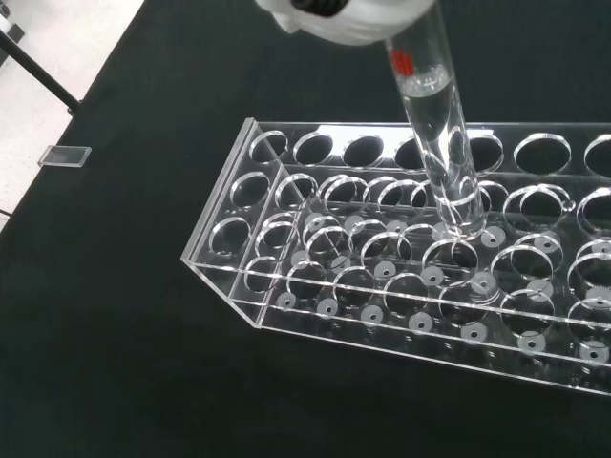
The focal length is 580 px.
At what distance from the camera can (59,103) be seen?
83.66 inches

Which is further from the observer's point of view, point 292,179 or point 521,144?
point 292,179

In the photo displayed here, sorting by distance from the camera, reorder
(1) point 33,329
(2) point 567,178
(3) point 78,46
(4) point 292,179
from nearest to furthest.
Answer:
(2) point 567,178, (4) point 292,179, (1) point 33,329, (3) point 78,46

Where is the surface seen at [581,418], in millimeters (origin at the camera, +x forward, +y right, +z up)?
(229, 106, -74)

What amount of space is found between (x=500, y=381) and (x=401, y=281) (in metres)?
0.061

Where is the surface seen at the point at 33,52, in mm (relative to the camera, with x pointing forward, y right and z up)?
(2447, -1141, 741)

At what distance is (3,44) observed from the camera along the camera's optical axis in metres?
1.245

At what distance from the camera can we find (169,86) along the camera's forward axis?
0.453m

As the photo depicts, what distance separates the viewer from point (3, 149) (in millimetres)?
2091

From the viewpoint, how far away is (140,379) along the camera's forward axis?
0.317 m

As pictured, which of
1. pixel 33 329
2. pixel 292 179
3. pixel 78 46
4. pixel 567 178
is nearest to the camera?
pixel 567 178

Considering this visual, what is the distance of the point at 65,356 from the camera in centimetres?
34.6

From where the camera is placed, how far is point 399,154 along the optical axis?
9.92 inches

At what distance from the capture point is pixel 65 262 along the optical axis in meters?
0.389

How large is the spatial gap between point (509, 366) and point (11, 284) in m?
0.323

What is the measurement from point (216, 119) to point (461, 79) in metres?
0.168

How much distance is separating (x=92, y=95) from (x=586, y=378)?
42.1cm

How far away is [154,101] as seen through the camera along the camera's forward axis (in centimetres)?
45.0

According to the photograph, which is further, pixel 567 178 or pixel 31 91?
pixel 31 91

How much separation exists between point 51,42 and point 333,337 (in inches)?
99.90

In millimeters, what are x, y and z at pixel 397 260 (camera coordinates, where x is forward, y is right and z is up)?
(286, 44, -15)

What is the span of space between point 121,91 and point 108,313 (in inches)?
8.13

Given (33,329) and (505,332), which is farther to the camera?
(33,329)
